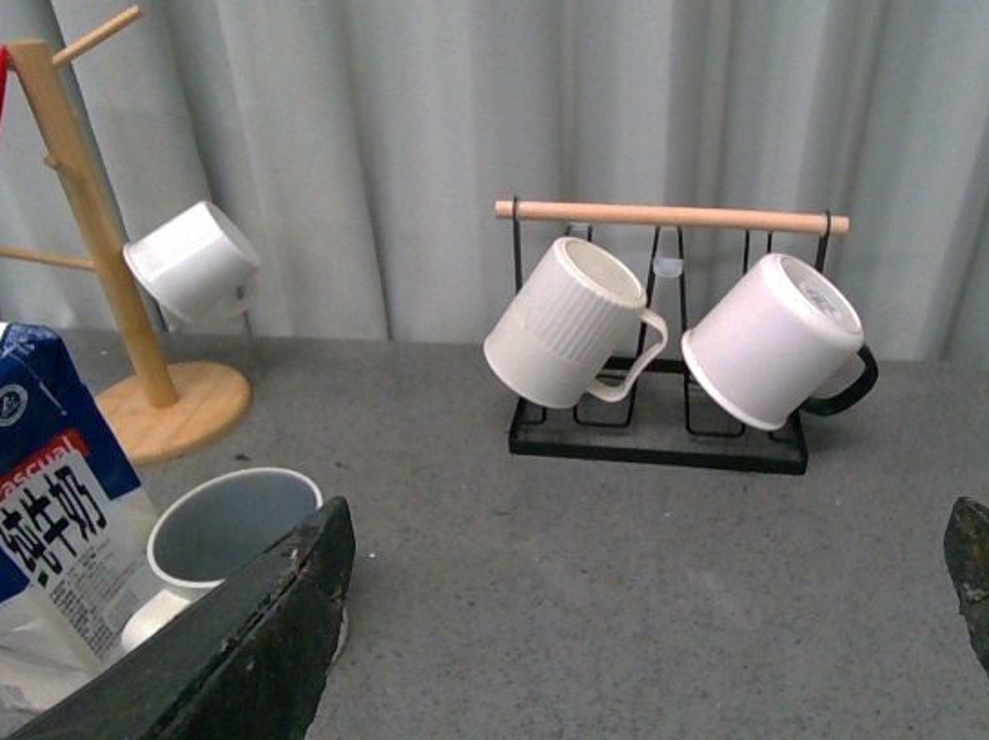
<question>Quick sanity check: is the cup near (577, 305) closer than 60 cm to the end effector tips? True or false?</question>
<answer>true</answer>
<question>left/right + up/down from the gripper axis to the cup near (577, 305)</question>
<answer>0.8 cm left / 13.7 cm down</answer>
